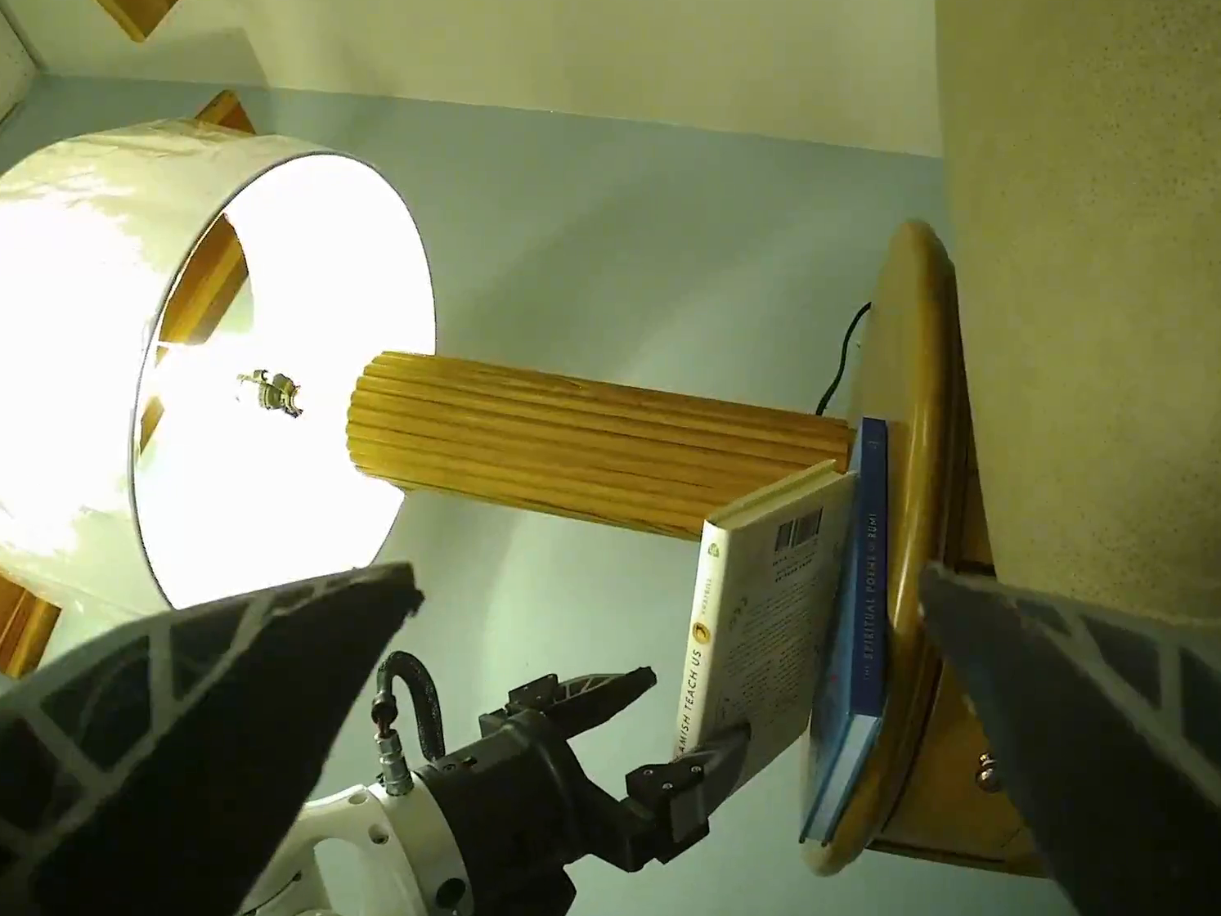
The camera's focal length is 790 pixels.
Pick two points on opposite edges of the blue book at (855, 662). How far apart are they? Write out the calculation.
Physical size ≈ 22.5 cm
Opposite edges: (828, 841), (888, 448)
Size in pixels = √((888 - 828)² + (841 - 448)²) = 398 px
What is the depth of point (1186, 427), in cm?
13.4
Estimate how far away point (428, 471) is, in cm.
65.2
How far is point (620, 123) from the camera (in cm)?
145.3
